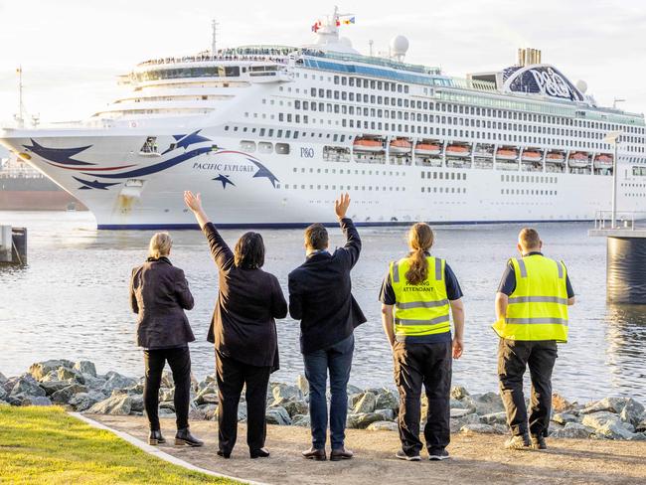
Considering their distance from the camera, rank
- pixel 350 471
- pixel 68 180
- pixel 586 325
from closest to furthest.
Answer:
1. pixel 350 471
2. pixel 586 325
3. pixel 68 180

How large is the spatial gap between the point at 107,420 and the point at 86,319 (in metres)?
14.1

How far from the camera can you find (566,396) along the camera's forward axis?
14414 mm

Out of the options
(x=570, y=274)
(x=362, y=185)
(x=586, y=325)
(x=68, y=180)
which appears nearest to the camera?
(x=586, y=325)

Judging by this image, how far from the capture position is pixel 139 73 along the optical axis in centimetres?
6328

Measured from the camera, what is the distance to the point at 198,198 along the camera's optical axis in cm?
861

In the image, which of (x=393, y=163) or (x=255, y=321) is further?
(x=393, y=163)

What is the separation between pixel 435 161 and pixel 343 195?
67.8m

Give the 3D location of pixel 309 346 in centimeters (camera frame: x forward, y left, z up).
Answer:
(794, 10, -79)

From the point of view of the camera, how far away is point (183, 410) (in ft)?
27.5

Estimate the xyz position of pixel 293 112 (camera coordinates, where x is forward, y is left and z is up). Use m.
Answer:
(64.81, 1.81, 8.02)

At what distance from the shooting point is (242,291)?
782 cm

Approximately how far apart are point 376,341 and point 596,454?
1207 cm

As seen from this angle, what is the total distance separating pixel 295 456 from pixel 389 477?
98 centimetres

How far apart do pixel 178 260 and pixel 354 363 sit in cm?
2369

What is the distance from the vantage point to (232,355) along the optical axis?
311 inches

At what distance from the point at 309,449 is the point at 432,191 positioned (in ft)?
216

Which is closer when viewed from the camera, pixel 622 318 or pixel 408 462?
pixel 408 462

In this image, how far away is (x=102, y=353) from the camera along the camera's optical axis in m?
18.3

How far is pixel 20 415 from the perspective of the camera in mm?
9188

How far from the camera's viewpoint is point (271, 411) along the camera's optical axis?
1038cm

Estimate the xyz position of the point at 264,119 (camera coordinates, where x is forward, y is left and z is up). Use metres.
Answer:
(62.12, 3.45, 7.27)

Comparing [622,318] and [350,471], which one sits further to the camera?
[622,318]
